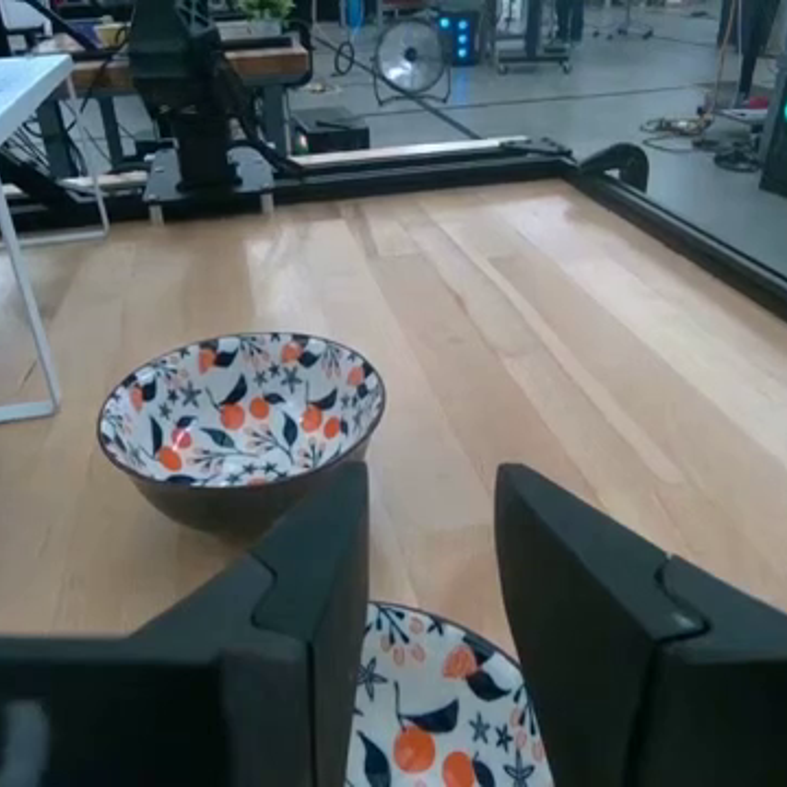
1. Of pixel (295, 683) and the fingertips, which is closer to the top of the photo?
the fingertips
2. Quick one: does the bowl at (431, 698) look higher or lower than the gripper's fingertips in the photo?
lower
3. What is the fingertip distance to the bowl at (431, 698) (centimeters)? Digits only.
10.9
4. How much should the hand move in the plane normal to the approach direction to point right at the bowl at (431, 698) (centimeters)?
right: 0.8, down: 9.1
